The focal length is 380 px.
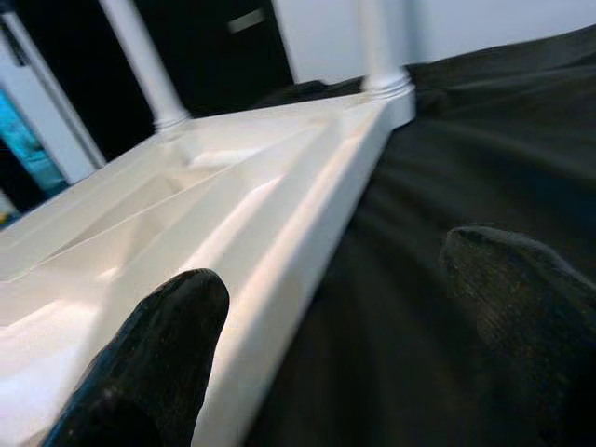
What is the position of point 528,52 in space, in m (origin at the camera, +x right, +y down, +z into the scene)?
(0.266, -0.191, 0.428)

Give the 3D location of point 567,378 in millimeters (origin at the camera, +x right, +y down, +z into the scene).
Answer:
(45, 26, 62)

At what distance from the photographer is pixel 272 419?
0.163 meters

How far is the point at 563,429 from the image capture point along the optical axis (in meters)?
0.063

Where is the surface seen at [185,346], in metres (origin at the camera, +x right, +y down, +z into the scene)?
(-0.022, 0.026, 0.075)

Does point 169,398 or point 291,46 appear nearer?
point 169,398

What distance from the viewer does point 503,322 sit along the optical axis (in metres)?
0.075

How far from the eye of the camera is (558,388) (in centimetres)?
6.3

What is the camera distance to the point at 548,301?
0.219 ft

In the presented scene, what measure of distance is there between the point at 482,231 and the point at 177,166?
457 millimetres

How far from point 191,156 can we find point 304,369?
40.1 cm

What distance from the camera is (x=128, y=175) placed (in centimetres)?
42.1

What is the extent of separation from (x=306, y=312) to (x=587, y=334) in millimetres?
167

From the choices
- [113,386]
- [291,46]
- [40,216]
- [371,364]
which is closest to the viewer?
[113,386]

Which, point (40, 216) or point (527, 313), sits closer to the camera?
point (527, 313)

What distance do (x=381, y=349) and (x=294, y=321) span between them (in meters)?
0.049

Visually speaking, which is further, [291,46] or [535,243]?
[291,46]

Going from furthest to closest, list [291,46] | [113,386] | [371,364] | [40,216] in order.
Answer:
[291,46]
[40,216]
[371,364]
[113,386]

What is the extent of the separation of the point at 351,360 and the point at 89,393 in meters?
0.144

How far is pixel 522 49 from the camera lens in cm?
43.2

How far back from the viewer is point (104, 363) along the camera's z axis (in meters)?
0.063

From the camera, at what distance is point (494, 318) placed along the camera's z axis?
0.255 feet
